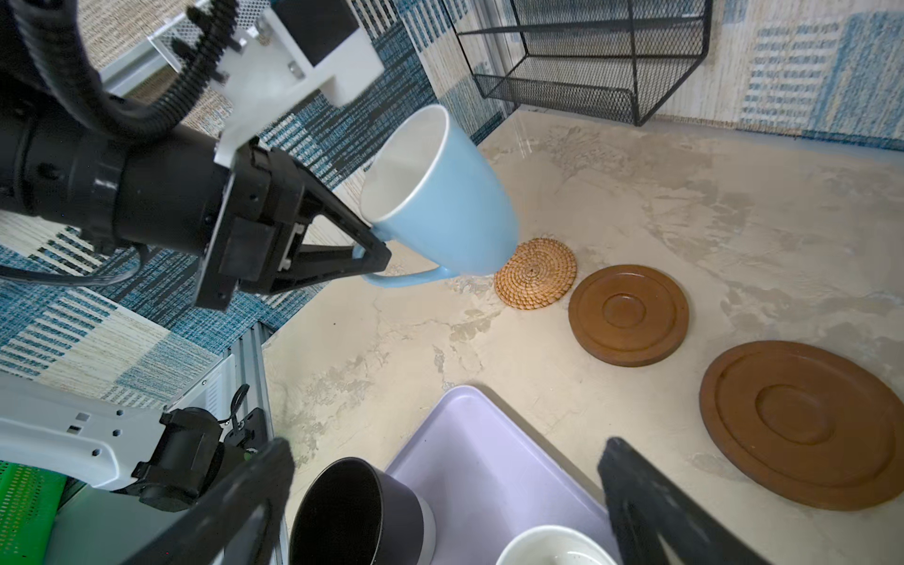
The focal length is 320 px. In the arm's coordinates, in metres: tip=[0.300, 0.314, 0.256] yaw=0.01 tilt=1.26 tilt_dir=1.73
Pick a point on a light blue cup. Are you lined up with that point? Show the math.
Light blue cup: at (440, 196)
Spot straight below the gripper: (552, 532)
Gap right in the image ≈ -0.002 m
Gap up in the image ≈ 0.134 m
Image right, in the arm's axes = (cos(yaw), sin(yaw)) = (cos(0.01), sin(0.01)) = (1.000, 0.010)
Image up, in the arm's axes = (-sin(yaw), cos(yaw)) = (-0.010, 1.000)
Move = gap right × image right + gap up × image up = -0.002 × (1.000, 0.010) + 0.134 × (-0.010, 1.000) = (-0.003, 0.134) m
Target = tip + move = (0.300, 0.314) + (-0.003, 0.134) = (0.297, 0.448) m
Distance to move = √((-0.003)² + 0.134²) = 0.134 m
Lined up (within 0.02 m)? 0.134 ≥ 0.02, so no
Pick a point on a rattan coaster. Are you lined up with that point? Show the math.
Rattan coaster: at (536, 273)
Spot straight below the gripper: (552, 532)
Gap right in the image ≈ 0.026 m (measured in the arm's xy plane; from this camera angle, the point appears left of the landing spot)
Gap up in the image ≈ 0.260 m
Image right, in the arm's axes = (cos(yaw), sin(yaw)) = (cos(0.01), sin(0.01)) = (1.000, 0.010)
Image up, in the arm's axes = (-sin(yaw), cos(yaw)) = (-0.010, 1.000)
Move = gap right × image right + gap up × image up = 0.026 × (1.000, 0.010) + 0.260 × (-0.010, 1.000) = (0.023, 0.260) m
Target = tip + move = (0.300, 0.314) + (0.023, 0.260) = (0.323, 0.574) m
Distance to move = √(0.023² + 0.260²) = 0.261 m
Lined up (within 0.02 m)? 0.261 ≥ 0.02, so no
